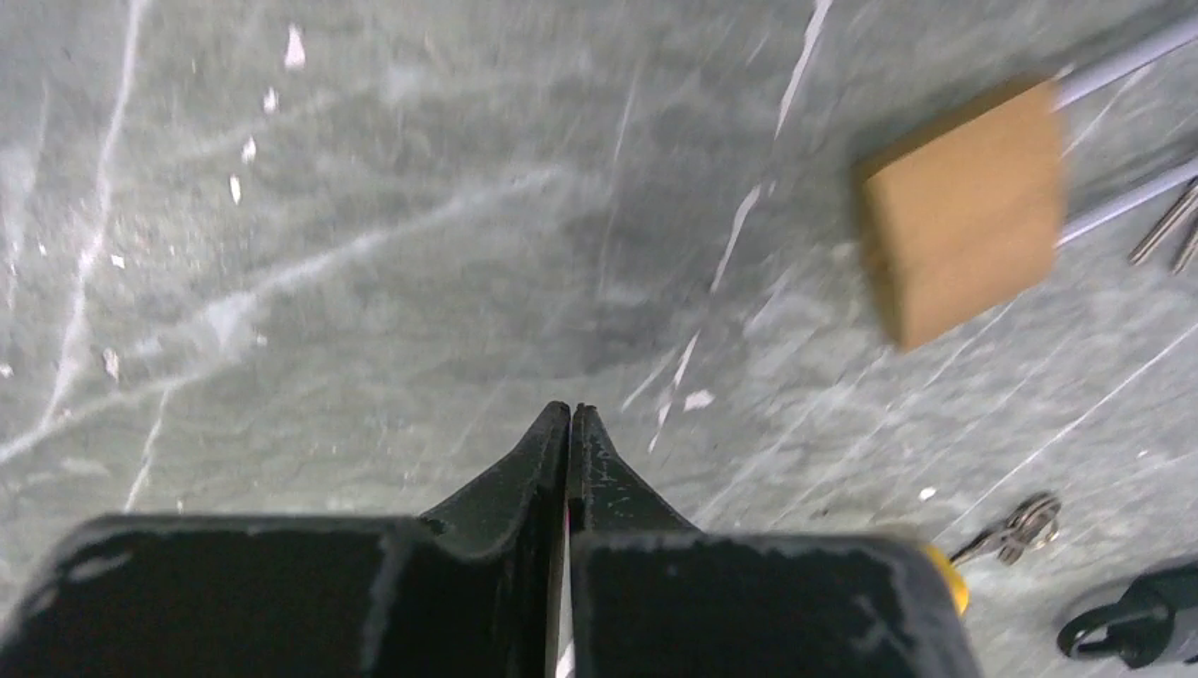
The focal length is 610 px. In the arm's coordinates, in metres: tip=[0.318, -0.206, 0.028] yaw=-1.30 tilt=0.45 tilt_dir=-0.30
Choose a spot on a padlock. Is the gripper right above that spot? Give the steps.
Padlock: at (1146, 622)
Where the gripper would land: (559, 378)
Error right in the picture ≈ 0.284 m
Error up in the picture ≈ -0.171 m
Picture right, in the arm's axes = (cos(yaw), sin(yaw)) = (cos(-1.30), sin(-1.30)) = (0.267, -0.964)
Picture up, in the arm's axes = (-sin(yaw), cos(yaw)) = (0.964, 0.267)
Move = error right × picture right + error up × picture up = 0.284 × (0.267, -0.964) + (-0.171) × (0.964, 0.267) = (-0.089, -0.319) m
New position = tip + move = (0.318, -0.206) + (-0.089, -0.319) = (0.229, -0.525) m
Length of the move = √((-0.089)² + (-0.319)²) = 0.331 m
Lined up (within 0.02 m)? 0.331 ≥ 0.02, so no
